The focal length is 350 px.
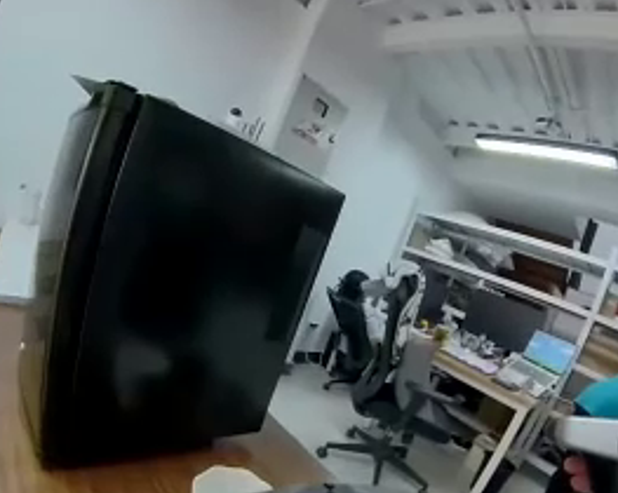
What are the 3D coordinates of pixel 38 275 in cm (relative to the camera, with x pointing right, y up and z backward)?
(-38.5, -2.7, -43.7)

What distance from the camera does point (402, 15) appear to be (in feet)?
8.05

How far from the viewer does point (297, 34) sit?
237.5 centimetres

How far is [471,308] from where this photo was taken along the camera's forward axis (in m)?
2.71

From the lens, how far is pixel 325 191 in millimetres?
560

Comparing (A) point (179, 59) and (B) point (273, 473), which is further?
(A) point (179, 59)

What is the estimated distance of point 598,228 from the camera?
12.171 ft

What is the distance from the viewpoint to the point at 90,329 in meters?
0.36

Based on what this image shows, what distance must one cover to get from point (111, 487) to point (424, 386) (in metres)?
1.51

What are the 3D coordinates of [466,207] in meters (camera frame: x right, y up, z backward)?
(2.124, 0.575, -4.652)

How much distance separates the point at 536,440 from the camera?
233.6 centimetres

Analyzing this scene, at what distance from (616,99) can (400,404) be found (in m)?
2.61

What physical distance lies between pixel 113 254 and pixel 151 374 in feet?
0.57

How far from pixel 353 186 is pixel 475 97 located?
1.51 meters

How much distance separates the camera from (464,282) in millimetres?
3781

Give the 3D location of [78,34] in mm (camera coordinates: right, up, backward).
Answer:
(-1152, 1134, -1563)

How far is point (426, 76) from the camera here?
3072mm

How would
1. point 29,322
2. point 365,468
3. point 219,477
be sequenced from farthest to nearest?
point 365,468 → point 29,322 → point 219,477

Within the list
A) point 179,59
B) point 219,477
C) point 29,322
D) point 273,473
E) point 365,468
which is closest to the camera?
point 219,477

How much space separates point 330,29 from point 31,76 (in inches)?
71.78

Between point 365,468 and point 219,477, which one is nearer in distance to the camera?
point 219,477

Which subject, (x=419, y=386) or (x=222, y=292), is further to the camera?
(x=419, y=386)

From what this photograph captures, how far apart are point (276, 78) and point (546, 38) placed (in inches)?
65.70
